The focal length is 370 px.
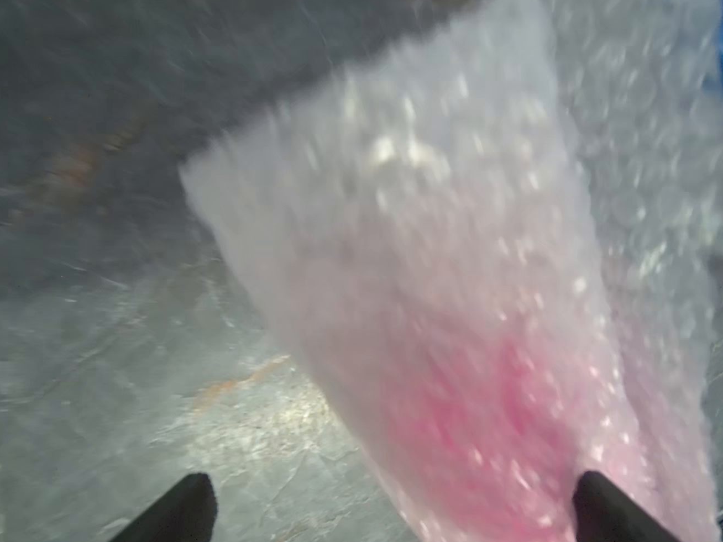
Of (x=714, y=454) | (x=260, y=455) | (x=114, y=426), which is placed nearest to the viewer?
(x=114, y=426)

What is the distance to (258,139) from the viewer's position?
16.2 cm

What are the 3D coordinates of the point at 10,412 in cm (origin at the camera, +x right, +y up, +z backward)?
(-13.4, -5.1, -14.9)

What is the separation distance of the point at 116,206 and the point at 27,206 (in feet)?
0.09

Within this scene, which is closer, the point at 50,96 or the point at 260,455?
the point at 50,96

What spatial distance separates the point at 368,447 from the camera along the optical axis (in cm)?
20.0

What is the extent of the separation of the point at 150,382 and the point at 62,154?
88mm

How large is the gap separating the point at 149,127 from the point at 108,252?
0.05 m

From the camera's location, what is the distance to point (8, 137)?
0.14 meters

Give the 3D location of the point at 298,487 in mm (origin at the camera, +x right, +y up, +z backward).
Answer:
(-32, -105, -190)

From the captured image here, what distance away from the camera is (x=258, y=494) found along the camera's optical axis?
184 millimetres

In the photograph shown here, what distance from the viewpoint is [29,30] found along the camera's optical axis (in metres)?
0.14

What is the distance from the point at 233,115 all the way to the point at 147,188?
4.3 centimetres

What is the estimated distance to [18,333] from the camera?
0.480 feet

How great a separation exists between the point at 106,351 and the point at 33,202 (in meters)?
0.06

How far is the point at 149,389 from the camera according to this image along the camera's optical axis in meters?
0.16

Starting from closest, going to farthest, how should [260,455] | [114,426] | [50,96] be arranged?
[50,96]
[114,426]
[260,455]

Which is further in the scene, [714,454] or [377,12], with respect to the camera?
[714,454]

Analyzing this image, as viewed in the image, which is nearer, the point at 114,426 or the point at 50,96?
the point at 50,96

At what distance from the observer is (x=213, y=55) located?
153 millimetres

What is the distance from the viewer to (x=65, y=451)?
0.16 m

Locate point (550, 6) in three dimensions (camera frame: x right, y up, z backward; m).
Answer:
(0.100, 0.130, -0.194)

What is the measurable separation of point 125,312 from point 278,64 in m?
0.11
